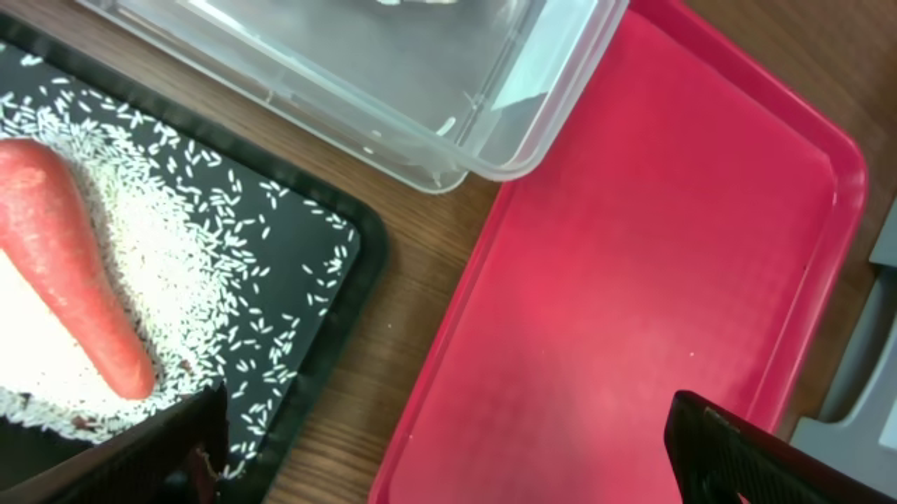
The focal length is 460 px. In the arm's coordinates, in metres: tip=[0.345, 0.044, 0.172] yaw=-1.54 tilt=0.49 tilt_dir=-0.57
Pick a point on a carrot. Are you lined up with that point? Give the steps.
Carrot: at (70, 266)
Going straight down, the gripper lands at: (359, 294)
Error right in the image ≈ -0.131 m
Error up in the image ≈ 0.020 m
Image right, in the arm's axes = (cos(yaw), sin(yaw)) = (cos(-1.54), sin(-1.54)) = (0.031, -1.000)
Image up, in the arm's axes = (-sin(yaw), cos(yaw)) = (1.000, 0.031)
Move = error right × image right + error up × image up = -0.131 × (0.031, -1.000) + 0.020 × (1.000, 0.031) = (0.016, 0.132) m
New position = tip + move = (0.345, 0.044) + (0.016, 0.132) = (0.361, 0.176) m
Distance to move = √(0.016² + 0.132²) = 0.133 m
Lined up (within 0.02 m)? 0.133 ≥ 0.02, so no
